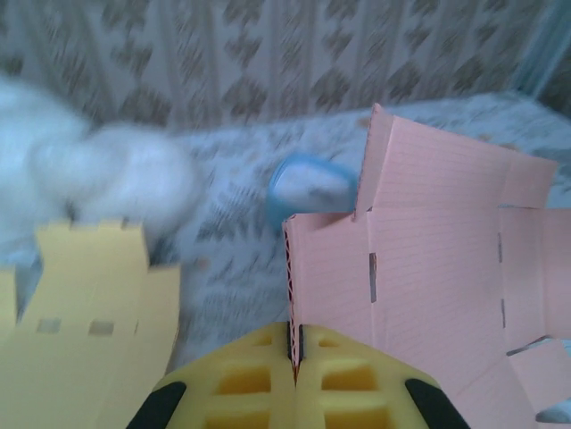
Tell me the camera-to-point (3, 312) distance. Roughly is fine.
Around 27 cm.

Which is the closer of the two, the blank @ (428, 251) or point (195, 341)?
The blank @ (428, 251).

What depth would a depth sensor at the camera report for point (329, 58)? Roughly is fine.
Around 52 cm.

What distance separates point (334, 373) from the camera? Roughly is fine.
Around 7 cm.

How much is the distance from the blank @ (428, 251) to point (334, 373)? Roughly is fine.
Around 12 cm.

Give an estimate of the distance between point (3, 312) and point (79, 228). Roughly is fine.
Around 9 cm.

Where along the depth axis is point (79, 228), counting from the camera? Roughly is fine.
Around 28 cm.

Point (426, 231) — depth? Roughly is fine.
Around 17 cm.

